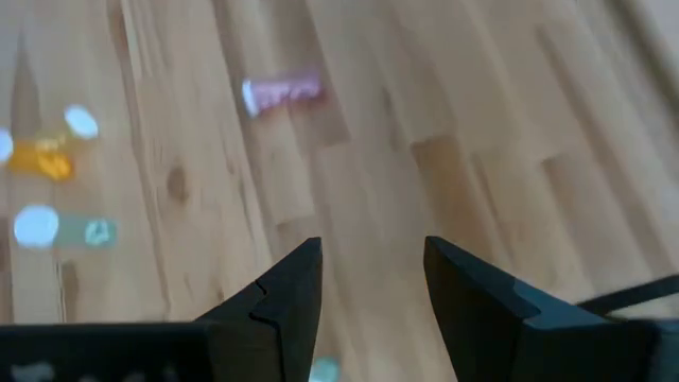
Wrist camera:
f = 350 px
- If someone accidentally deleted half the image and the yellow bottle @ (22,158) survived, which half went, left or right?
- right
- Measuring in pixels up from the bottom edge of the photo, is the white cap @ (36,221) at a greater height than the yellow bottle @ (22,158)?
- no
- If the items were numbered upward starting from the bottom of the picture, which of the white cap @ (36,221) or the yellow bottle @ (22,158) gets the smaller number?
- the white cap
